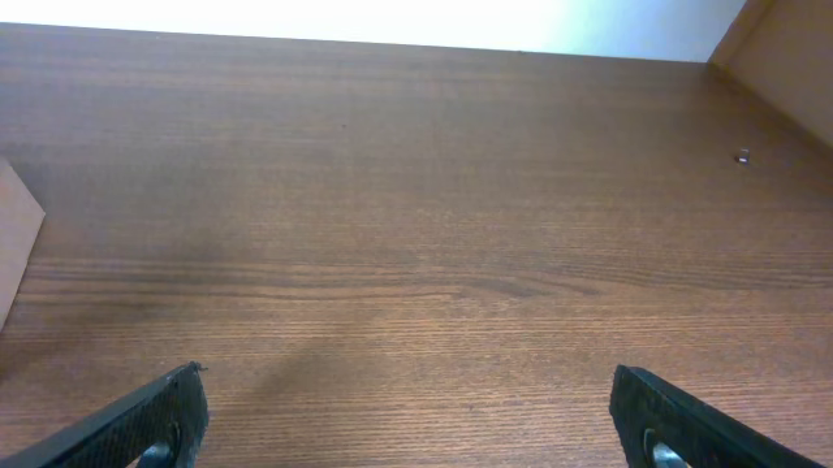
* **jaw tip to the small brown cardboard box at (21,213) distance:** 31.1 cm
